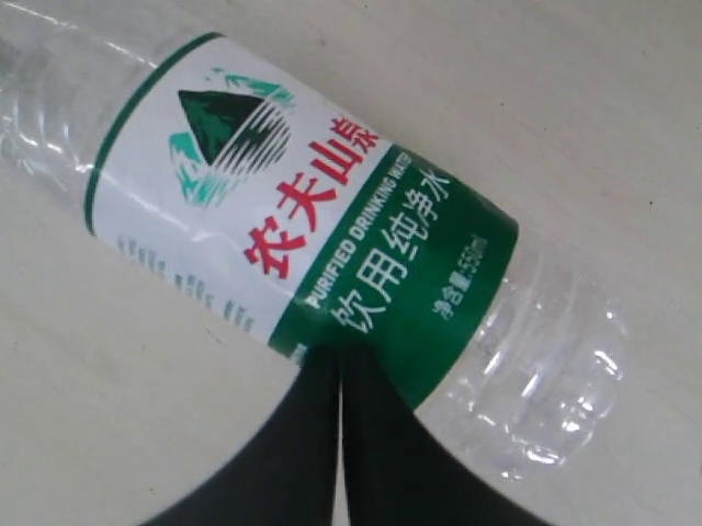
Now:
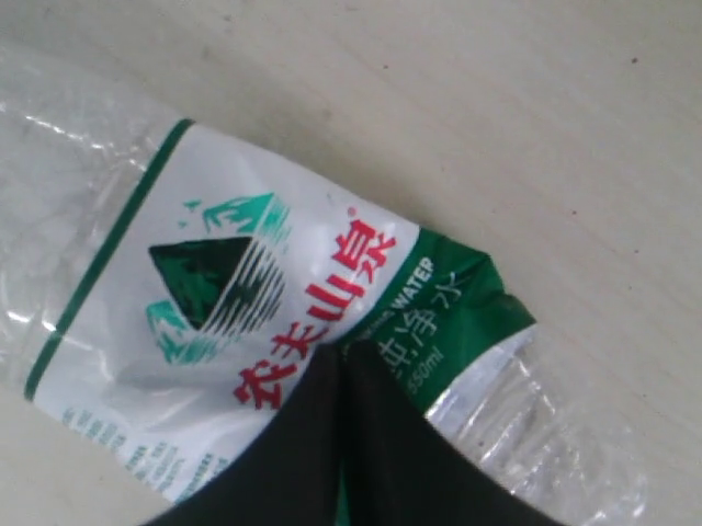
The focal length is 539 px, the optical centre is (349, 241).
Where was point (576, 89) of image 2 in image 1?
[468, 36]
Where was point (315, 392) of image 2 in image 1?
on the gripper
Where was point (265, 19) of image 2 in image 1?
out of view
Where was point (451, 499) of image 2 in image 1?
on the gripper
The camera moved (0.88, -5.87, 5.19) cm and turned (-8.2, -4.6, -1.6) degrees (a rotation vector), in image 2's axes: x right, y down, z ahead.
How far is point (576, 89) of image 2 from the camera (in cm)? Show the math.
Match in image 1: (468, 36)
Lens distortion: small
Without the rotation = (468, 36) rotated by (8.2, 4.6, 1.6) degrees = (532, -60)
Disparity in y = -60 − 89 = -149 px
Pixels from centre = -60 − 241 = -301 px
Depth = (focal length × move down − pixels from centre × move ahead) ÷ disparity = (539 × (-5.87) − (-301) × 5.19) ÷ (-149) = (-3163.93 − (-1562.19)) ÷ (-149) = -1601.74 ÷ (-149) = 10.7 cm
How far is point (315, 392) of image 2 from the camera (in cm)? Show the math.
Match in image 1: it moves with the camera, so can't triangulate
Estimated depth ≈ 9.3 cm
